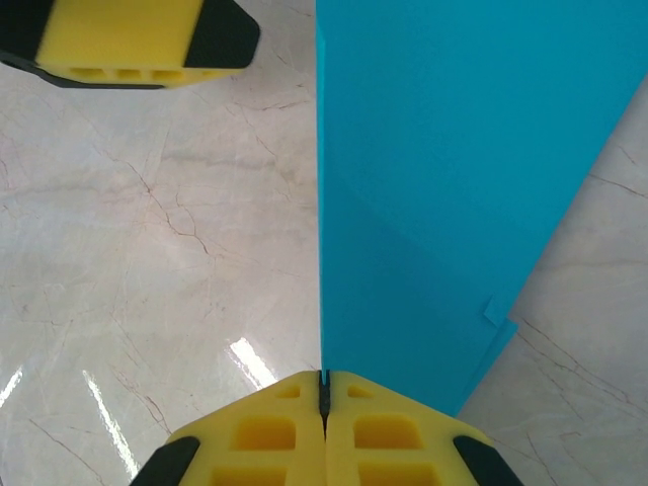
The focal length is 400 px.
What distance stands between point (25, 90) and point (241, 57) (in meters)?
0.23

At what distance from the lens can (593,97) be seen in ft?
0.40

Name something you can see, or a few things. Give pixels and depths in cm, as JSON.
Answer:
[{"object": "teal paper", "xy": [456, 152], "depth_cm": 13.2}]

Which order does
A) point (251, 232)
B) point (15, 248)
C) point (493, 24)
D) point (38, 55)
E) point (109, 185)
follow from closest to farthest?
1. point (38, 55)
2. point (493, 24)
3. point (251, 232)
4. point (109, 185)
5. point (15, 248)

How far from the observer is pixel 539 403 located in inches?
4.38

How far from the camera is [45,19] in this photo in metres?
0.11

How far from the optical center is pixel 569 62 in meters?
0.12

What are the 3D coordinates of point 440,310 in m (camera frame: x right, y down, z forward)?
(0.038, 0.020, 0.123)

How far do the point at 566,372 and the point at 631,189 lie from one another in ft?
0.18

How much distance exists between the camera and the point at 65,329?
7.79 inches

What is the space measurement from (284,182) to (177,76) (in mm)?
55

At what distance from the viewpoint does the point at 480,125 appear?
0.13m

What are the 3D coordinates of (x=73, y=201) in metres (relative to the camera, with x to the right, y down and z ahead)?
(-0.136, -0.024, 0.219)

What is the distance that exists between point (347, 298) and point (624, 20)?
12.2 centimetres

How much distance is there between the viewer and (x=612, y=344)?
108 mm

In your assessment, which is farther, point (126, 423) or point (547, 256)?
point (126, 423)

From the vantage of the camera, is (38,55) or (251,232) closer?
(38,55)

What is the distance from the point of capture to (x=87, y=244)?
0.675ft
